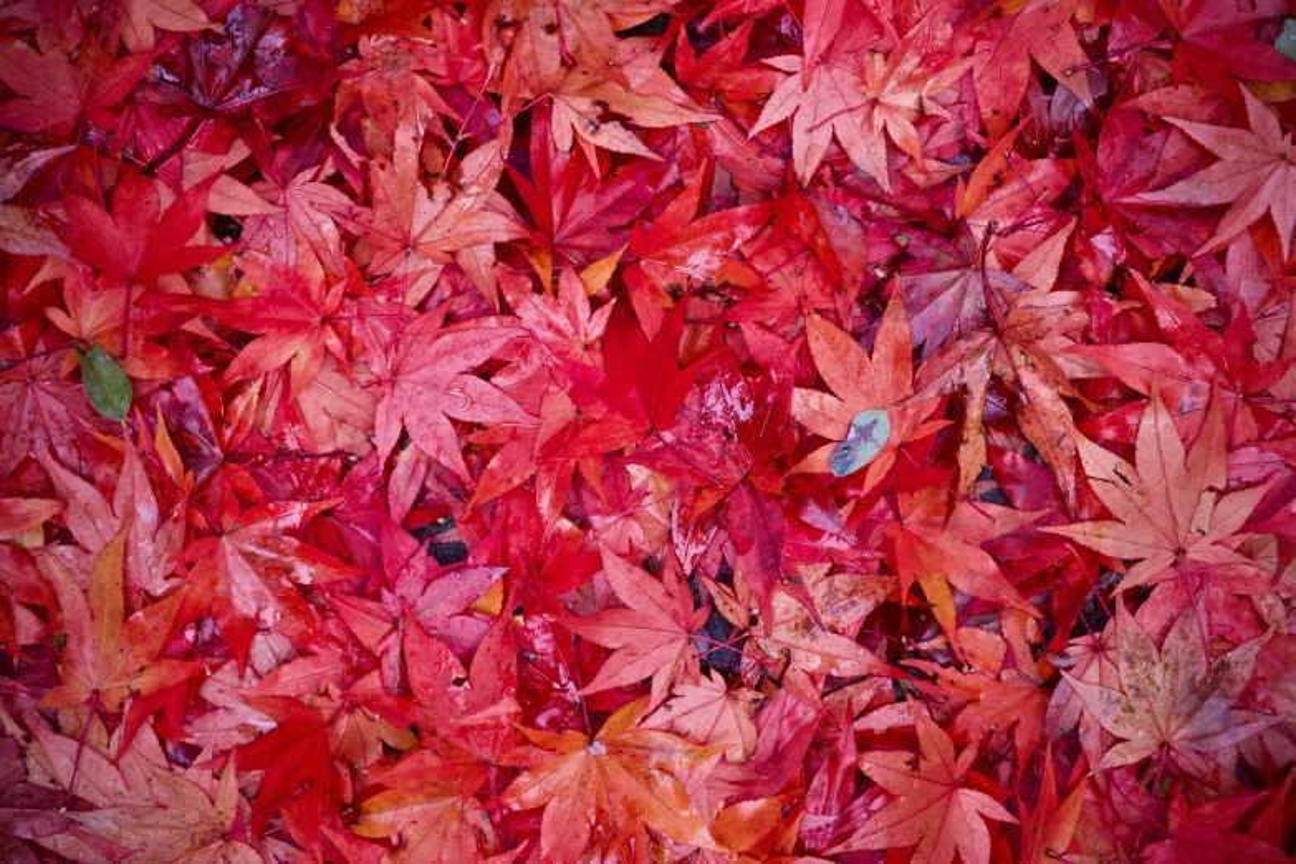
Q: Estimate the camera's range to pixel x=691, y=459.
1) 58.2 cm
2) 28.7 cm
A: 2) 28.7 cm
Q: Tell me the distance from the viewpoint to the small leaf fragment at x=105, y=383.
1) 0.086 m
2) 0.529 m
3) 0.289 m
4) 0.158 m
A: 3) 0.289 m
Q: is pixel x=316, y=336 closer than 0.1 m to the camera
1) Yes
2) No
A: 2) No
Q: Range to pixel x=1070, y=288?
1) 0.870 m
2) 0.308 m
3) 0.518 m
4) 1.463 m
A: 2) 0.308 m
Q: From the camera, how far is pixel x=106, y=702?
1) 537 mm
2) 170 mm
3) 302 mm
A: 3) 302 mm
